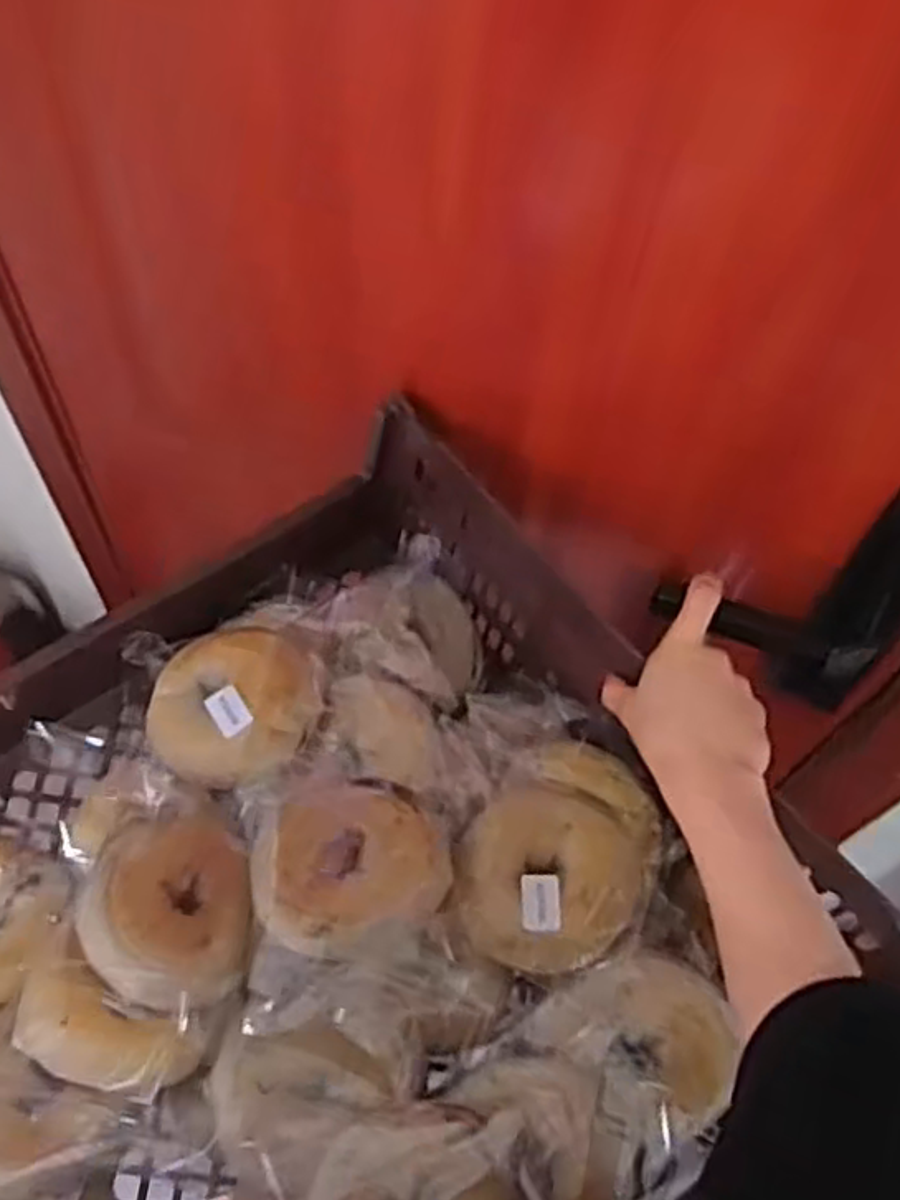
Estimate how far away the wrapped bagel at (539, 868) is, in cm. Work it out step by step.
Edge pixels: (546, 783), (546, 979)
Actual size ≈ 11.3 cm
Size in pixels = 979 - 783 = 196 px
Focal length ≈ 1060 px
Distance from the camera = focal length × actual size / size in pixels = 1060 × 11.3 / 196 = 61.1 cm
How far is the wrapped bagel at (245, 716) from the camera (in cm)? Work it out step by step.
Edge pixels: (147, 705), (324, 705)
Actual size ≈ 10.9 cm
Size in pixels = 324 - 147 = 177 px
Distance from the camera = focal length × actual size / size in pixels = 1060 × 10.9 / 177 = 65.3 cm
